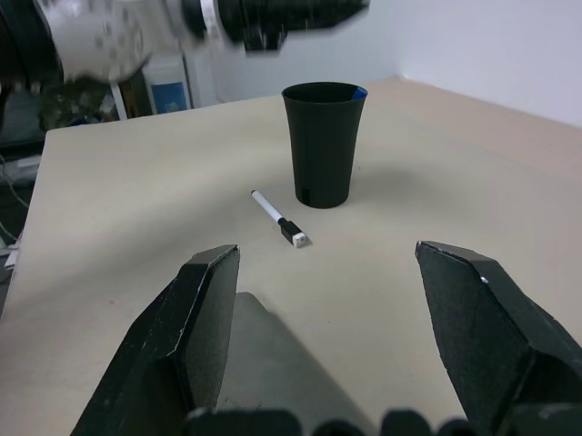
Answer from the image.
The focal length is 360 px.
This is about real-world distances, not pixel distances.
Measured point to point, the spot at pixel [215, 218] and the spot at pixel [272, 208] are 6 cm apart.
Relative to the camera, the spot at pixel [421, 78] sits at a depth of 81 cm.
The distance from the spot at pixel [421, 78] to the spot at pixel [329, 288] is 71 cm.
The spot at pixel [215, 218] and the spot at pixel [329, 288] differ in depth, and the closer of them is the spot at pixel [329, 288].
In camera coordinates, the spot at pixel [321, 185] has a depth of 36 cm.
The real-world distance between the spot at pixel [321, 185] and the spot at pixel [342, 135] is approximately 6 cm.
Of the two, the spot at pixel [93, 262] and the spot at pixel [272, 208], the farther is the spot at pixel [272, 208].
